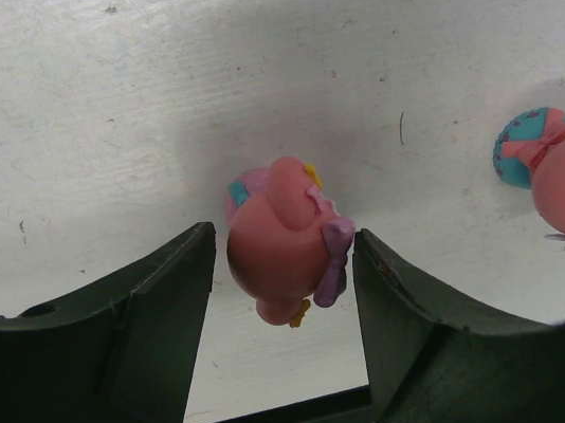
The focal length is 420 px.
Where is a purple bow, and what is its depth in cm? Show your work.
Location: (336, 237)
Edge pixels: (328, 307), (340, 216)
Size in pixels = √((340 − 328)² + (307 − 216)²) = 92 px
Actual size ≈ 3.0 cm
Distance = focal length × actual size ÷ size in pixels = 420 × 3.0 ÷ 92 = 13.7 cm
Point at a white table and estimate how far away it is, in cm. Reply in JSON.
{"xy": [120, 89], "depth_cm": 15.8}
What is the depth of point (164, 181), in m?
0.17
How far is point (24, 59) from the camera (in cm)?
15.0
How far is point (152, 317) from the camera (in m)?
0.09
